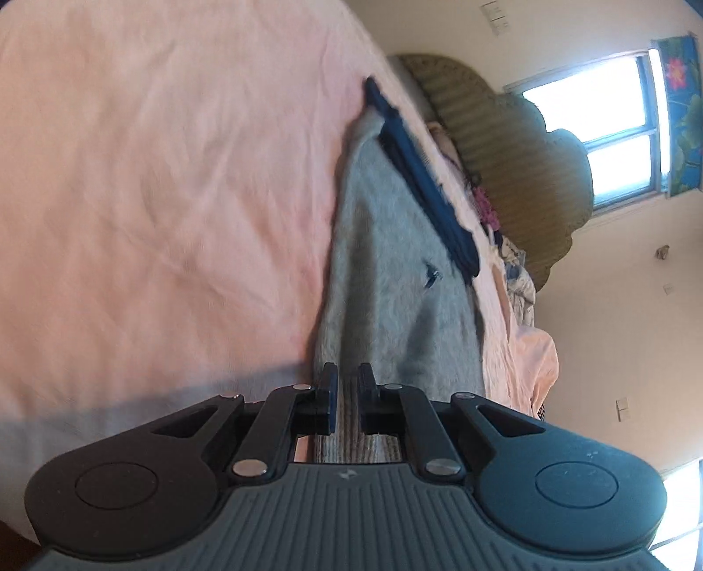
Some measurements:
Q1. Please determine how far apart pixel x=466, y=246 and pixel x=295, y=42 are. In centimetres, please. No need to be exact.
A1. It comes to 43 cm.

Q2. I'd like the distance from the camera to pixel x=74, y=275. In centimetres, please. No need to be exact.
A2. Somewhere near 8 cm.

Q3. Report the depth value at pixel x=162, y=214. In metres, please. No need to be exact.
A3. 0.12 m, roughly.

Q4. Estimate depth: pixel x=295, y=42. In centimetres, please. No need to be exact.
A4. That's 26 cm.

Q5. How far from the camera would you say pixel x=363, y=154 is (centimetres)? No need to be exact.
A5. About 30 cm.

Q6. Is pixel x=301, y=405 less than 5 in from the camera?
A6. Yes

